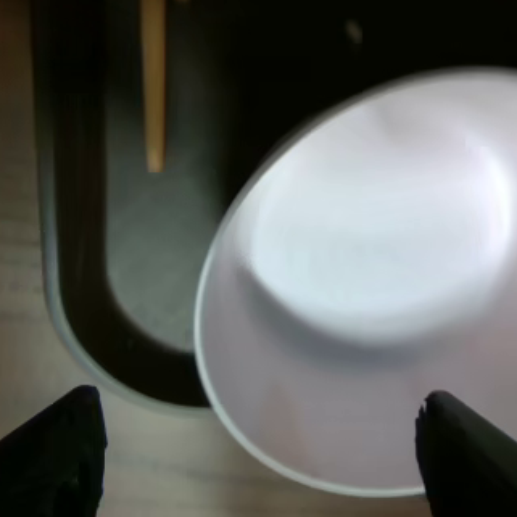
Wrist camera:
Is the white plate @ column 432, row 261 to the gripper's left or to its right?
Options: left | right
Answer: right
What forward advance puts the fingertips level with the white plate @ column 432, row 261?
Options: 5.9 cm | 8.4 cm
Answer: 8.4 cm
